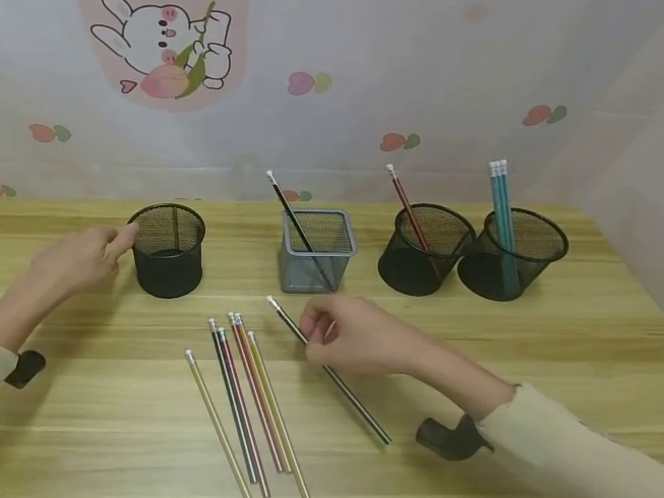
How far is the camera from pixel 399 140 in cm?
64.4

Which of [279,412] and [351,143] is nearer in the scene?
[279,412]

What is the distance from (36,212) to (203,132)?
26.8 cm

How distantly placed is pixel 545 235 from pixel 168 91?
1.569 ft

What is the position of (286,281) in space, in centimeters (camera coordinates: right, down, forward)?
(-5.8, 4.6, 60.9)

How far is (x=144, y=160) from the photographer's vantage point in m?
0.595

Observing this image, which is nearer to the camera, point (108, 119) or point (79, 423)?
point (79, 423)

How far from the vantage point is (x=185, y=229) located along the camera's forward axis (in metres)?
0.562

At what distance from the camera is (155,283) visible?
566 mm

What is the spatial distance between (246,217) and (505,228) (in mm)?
327

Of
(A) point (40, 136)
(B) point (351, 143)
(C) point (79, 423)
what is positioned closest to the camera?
(C) point (79, 423)

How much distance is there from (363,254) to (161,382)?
32.2cm

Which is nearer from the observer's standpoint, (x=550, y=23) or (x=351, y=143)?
(x=550, y=23)

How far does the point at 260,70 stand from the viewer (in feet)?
1.698

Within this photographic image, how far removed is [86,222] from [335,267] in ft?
1.133

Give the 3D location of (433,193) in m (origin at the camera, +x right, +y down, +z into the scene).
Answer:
(0.142, -0.089, 0.728)

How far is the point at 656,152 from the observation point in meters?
0.713

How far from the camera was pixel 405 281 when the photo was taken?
25.18 inches

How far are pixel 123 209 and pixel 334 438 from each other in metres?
0.415

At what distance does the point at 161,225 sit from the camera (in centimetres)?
55.4

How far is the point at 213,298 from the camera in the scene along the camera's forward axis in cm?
57.6

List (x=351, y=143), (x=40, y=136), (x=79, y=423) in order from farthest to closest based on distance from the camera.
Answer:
(x=351, y=143) → (x=40, y=136) → (x=79, y=423)

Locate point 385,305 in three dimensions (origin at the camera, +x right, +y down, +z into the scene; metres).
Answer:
(0.062, 0.075, 0.624)
